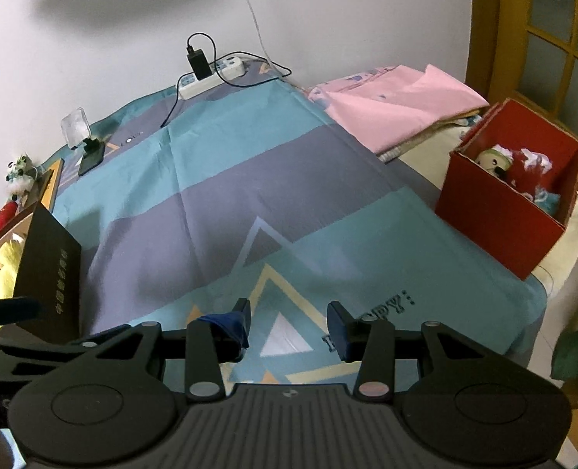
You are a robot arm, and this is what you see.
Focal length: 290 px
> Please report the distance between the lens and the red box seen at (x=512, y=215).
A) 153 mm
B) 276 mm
B) 276 mm
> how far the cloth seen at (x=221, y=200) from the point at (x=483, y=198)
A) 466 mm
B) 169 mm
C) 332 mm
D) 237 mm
C) 332 mm
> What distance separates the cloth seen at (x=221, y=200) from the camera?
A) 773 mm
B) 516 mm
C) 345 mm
C) 345 mm
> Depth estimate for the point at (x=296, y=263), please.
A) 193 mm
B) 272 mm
B) 272 mm
